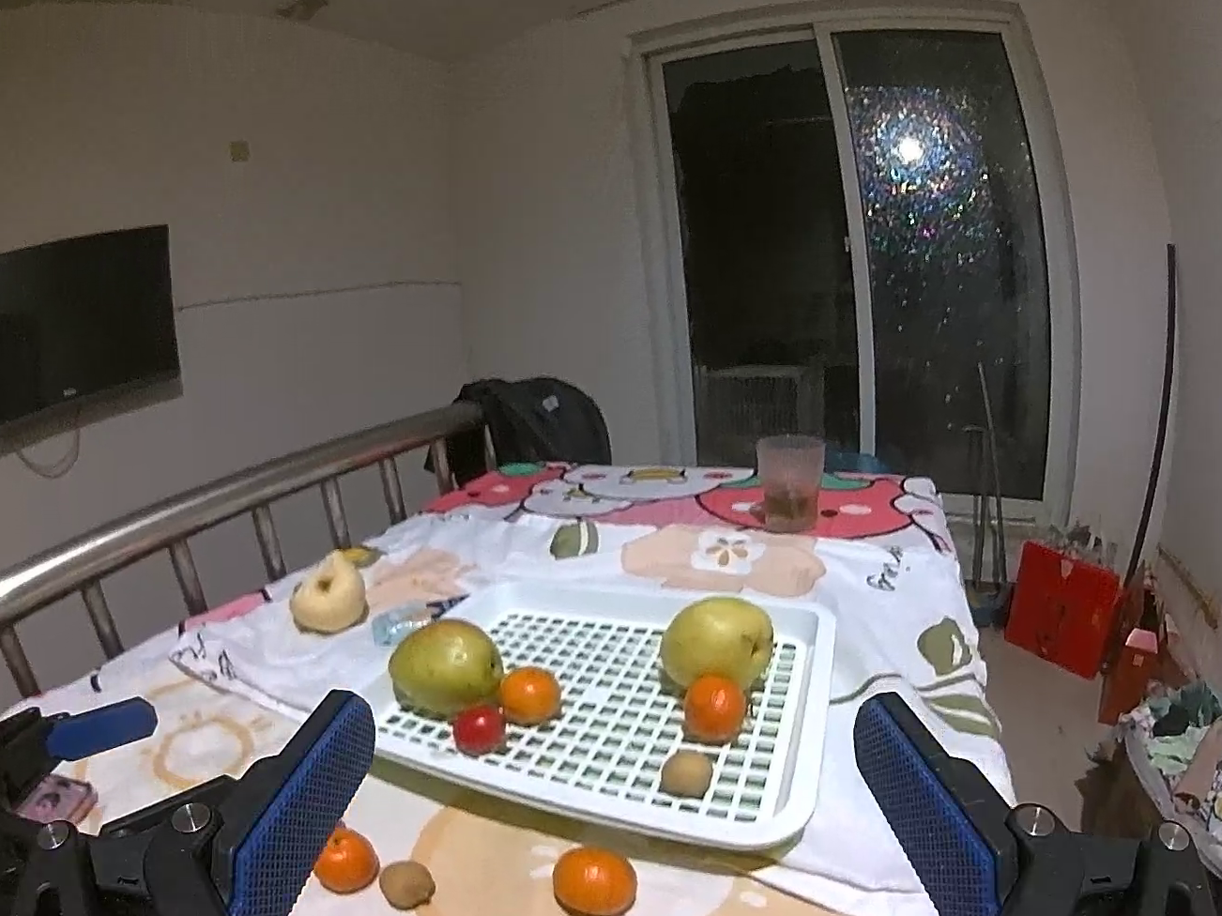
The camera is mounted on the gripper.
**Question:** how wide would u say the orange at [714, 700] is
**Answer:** 3.8 cm or so.

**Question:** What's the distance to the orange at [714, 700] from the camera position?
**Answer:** Around 32.5 cm.

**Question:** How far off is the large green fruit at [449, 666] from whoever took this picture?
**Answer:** Somewhere near 35.9 cm.

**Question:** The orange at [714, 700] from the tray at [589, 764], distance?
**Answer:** About 8.4 cm apart.

